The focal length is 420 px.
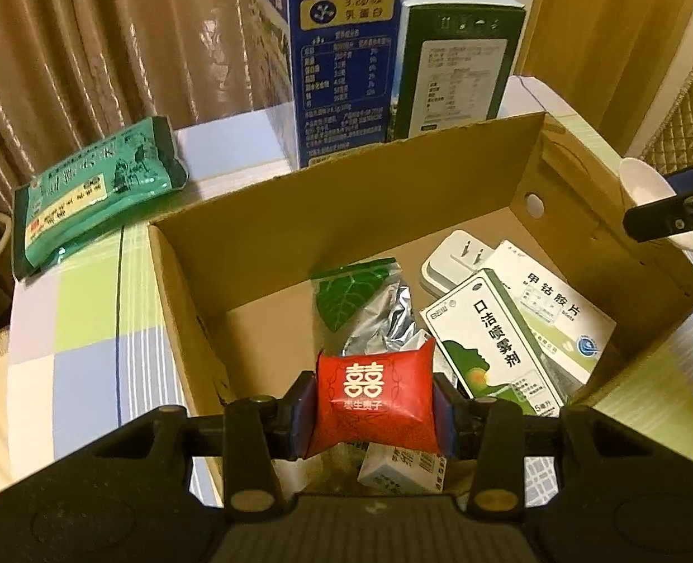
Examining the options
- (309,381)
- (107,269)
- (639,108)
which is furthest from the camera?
(639,108)

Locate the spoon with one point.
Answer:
(649, 185)

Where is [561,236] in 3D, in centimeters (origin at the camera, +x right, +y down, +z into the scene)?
(20.2, -4.2, 35.3)

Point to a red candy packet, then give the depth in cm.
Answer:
(372, 392), 10.7 cm

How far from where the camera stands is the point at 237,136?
0.478 meters

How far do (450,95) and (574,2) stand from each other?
1.261ft

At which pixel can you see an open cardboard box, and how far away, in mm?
[355,191], 296 mm

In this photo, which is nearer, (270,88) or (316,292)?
(316,292)

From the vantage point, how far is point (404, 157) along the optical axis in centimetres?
29.0

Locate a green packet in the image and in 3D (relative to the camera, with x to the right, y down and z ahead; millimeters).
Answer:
(94, 197), at (-257, -84, 360)

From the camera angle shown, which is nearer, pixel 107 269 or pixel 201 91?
pixel 107 269

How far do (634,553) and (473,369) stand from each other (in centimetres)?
22.9

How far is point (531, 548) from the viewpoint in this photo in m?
0.048

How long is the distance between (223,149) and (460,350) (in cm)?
35.9

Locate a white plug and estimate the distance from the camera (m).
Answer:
[454, 261], 0.341 m

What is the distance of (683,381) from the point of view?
11.99 inches

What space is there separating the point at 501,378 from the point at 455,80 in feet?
0.882

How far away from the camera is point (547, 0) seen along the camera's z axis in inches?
18.30

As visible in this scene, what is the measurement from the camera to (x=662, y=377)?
309mm

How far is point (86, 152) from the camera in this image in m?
0.403

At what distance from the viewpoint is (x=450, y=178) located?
33.1 cm

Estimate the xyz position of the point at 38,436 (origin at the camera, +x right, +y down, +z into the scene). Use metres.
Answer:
(-0.275, 0.135, 0.273)
